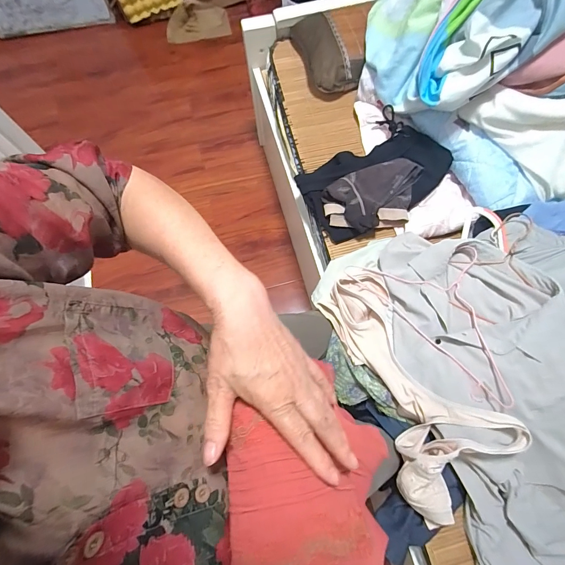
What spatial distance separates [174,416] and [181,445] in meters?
0.024

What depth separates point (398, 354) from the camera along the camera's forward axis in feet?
2.073

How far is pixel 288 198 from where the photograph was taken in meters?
1.264

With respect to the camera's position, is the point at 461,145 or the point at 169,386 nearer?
the point at 169,386

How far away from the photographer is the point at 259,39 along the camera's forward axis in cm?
99.3

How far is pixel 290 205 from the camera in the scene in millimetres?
1252

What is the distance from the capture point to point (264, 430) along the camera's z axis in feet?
0.886

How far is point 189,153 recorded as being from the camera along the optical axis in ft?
4.646

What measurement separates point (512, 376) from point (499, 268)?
0.654ft

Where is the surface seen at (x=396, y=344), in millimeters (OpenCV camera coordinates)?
(228, 124, 641)

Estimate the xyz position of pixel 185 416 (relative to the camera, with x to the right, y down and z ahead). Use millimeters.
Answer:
(-84, 115, 283)

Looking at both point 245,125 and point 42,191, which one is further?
point 245,125

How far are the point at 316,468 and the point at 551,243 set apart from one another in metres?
0.657

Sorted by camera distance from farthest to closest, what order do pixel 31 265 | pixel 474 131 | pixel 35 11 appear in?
pixel 35 11 > pixel 474 131 > pixel 31 265

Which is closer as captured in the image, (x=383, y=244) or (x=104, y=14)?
(x=383, y=244)

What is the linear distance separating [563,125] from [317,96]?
1.934 feet

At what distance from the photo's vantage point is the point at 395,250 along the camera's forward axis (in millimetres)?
679

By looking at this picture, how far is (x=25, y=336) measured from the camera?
0.212m

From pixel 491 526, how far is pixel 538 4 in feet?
3.071

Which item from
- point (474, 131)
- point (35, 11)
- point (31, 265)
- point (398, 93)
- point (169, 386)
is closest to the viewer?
point (31, 265)

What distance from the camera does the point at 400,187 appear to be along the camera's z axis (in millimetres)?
753

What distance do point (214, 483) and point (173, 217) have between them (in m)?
0.240

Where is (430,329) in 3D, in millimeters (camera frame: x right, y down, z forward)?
(287, 91, 619)
